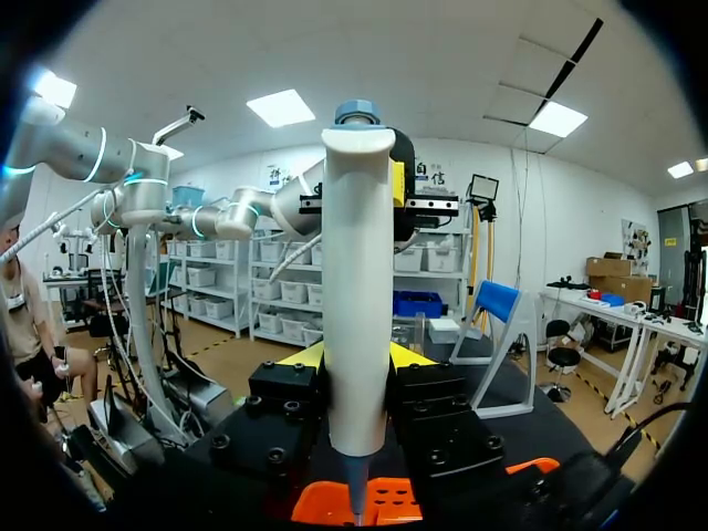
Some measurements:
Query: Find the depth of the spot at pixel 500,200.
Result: Maybe 2.44 m.
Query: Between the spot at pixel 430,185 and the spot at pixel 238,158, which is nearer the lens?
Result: Should be the spot at pixel 430,185.
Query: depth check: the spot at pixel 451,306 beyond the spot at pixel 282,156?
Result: No.
